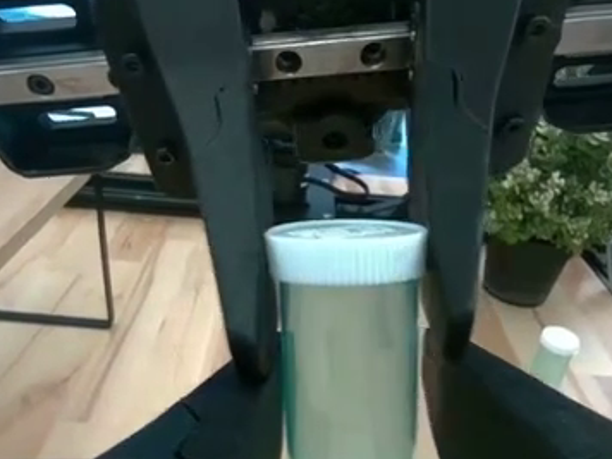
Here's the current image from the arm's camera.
The camera sees the point at 193,269 at a depth of 0.56 m.
Of the point at 361,329 and the point at 201,269, the lower depth value goes to the point at 361,329.
The point at 210,317 has a depth from the camera of 0.49 m.
Measured from the camera, the point at 42,294 is 0.50 m away.
The z-distance from the camera to the point at 6,36 is 0.14 m.
Judging by eye, the point at 532,55 is 0.12 m from the camera.
In the real scene, the point at 210,317 and the point at 201,269 are separated by 0.08 m, point to point.
